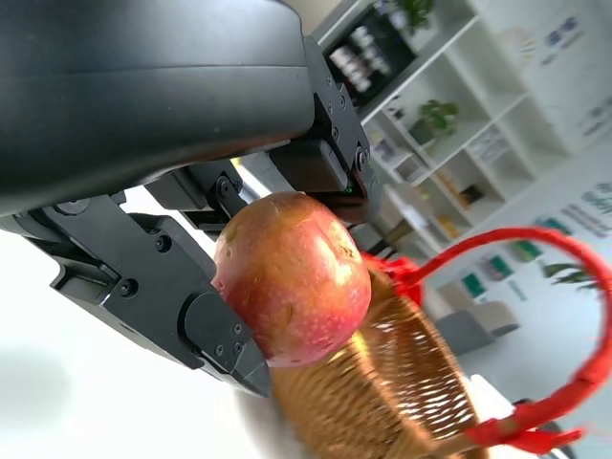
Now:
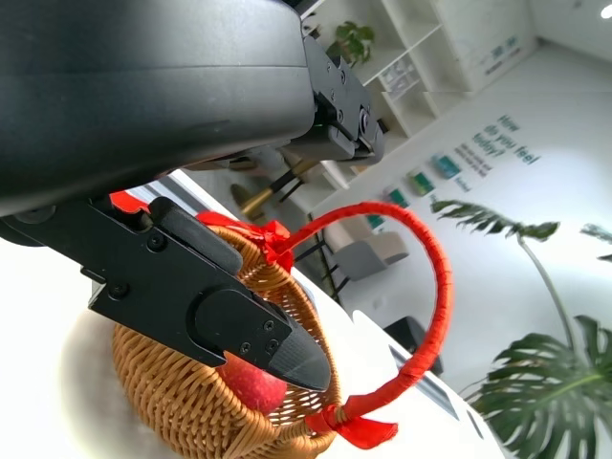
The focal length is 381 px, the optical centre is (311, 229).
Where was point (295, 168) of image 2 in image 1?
[388, 237]
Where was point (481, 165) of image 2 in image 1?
[597, 226]
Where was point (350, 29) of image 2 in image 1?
[433, 106]
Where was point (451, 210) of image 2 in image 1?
[568, 275]
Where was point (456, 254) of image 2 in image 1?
[579, 328]
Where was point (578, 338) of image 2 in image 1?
out of view
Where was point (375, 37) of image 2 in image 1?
[459, 112]
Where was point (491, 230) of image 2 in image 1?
out of view
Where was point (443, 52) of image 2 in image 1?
[533, 115]
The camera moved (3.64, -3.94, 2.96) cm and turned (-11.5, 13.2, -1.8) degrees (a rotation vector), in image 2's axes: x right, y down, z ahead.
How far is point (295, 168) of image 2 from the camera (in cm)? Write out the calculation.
In image 1: (388, 237)
Lens distortion: small
With the camera's turn undone = (388, 237) rotated by (11.5, -13.2, 1.8) degrees = (300, 161)
Shift in y = 161 − 168 = -7 px, too small to triangulate
Depth by eye ≈ 307.5 cm
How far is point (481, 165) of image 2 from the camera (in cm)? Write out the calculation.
In image 1: (597, 226)
Lens distortion: small
With the camera's turn undone = (597, 226) rotated by (11.5, -13.2, 1.8) degrees = (483, 160)
Shift in y = 160 − 165 = -5 px, too small to triangulate
Depth by eye ≈ 323.4 cm
